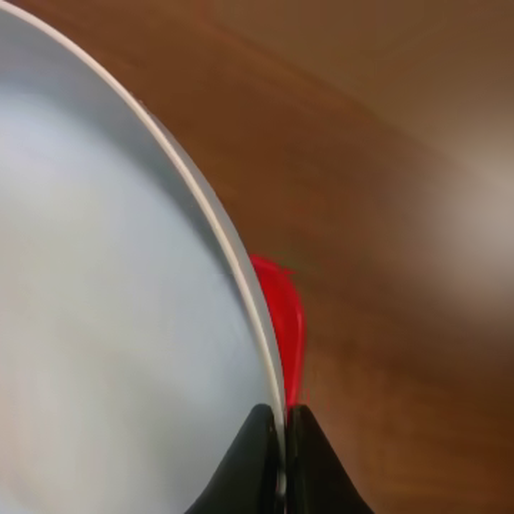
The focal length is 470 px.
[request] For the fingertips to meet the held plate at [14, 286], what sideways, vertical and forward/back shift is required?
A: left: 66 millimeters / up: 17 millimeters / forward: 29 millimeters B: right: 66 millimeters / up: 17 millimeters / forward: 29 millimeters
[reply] A
